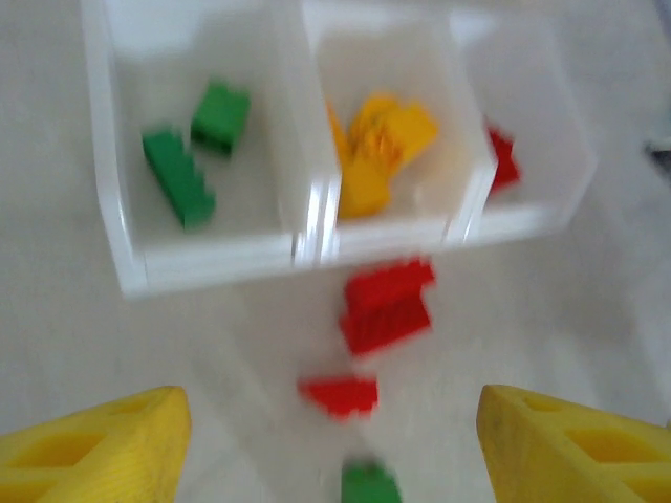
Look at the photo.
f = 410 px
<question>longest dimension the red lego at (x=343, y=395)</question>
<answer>about 44 mm</answer>
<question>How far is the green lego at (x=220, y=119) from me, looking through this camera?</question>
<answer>about 285 mm</answer>
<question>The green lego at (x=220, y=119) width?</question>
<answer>about 33 mm</answer>
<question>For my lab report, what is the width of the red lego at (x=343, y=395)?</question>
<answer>about 29 mm</answer>
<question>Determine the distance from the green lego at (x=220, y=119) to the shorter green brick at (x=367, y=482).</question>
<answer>about 259 mm</answer>
